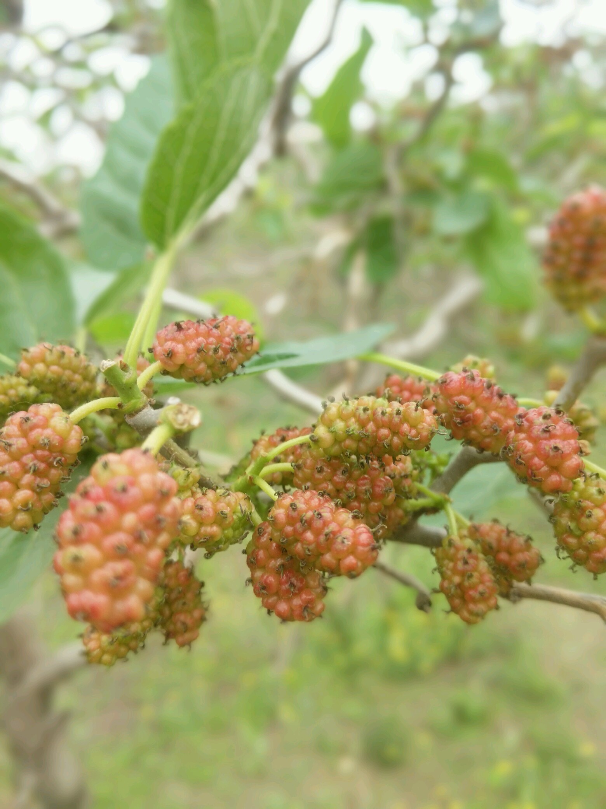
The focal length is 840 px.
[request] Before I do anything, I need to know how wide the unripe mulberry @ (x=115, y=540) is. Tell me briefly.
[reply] About 13 mm.
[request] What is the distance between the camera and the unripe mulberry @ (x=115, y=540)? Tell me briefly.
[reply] Estimated at 96 mm.
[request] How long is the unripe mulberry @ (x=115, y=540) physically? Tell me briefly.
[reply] Looks like 21 mm.
